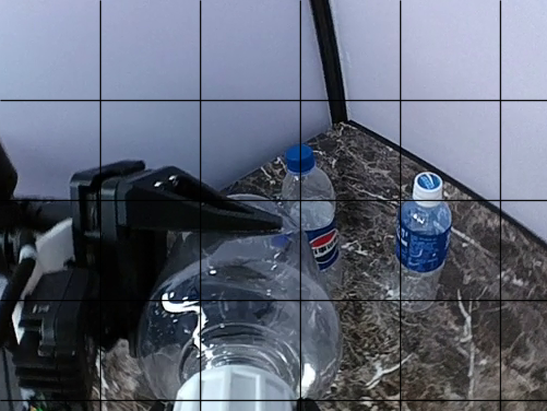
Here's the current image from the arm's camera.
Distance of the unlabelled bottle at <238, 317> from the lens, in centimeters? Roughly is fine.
10 cm
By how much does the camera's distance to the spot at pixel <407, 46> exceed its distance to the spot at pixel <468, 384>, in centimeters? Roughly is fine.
21 cm
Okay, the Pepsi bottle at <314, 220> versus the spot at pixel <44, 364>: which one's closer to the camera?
the spot at pixel <44, 364>
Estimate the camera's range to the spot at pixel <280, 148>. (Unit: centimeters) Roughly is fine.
85 cm
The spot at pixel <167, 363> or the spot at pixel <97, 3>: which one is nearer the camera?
the spot at pixel <167, 363>
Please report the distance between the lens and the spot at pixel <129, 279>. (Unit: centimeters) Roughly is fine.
17 cm
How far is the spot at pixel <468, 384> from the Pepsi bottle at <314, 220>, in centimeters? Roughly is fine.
29 cm
